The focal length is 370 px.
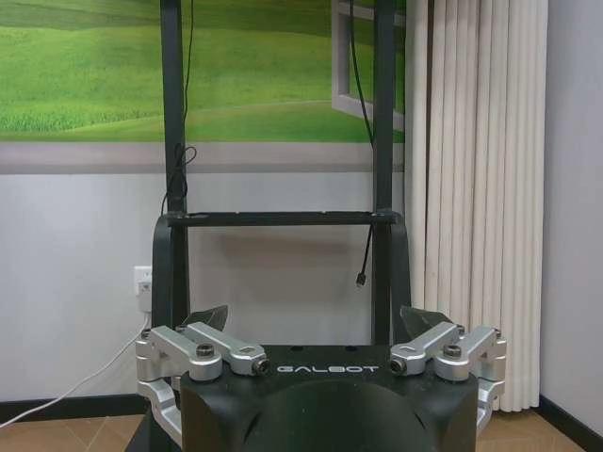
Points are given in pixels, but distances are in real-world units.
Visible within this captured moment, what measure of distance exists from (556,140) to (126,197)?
3.843ft

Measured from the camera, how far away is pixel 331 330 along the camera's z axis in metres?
1.118

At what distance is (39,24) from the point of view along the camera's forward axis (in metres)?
0.948

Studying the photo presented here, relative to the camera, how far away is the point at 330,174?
107.1cm

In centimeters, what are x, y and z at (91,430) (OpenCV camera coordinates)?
(-55.9, 55.1, 99.8)

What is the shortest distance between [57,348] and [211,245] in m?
0.523

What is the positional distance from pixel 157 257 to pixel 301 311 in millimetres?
477

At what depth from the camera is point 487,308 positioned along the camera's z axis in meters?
0.994

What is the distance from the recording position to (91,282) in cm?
102.5

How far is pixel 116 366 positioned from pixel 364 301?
748 mm

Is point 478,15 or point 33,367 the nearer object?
point 478,15

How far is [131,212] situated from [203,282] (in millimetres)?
281

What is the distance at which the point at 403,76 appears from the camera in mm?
1043

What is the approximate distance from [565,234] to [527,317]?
24.5 centimetres

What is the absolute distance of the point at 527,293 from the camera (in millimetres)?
1001

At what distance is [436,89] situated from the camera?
36.95 inches

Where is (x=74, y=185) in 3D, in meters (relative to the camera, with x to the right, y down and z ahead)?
(-0.603, -0.118, 0.995)

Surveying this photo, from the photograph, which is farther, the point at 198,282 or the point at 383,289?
the point at 198,282

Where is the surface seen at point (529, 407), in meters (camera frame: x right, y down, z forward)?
(0.652, 0.501, 1.026)

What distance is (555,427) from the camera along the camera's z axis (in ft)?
3.291

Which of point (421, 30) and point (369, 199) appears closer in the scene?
point (421, 30)
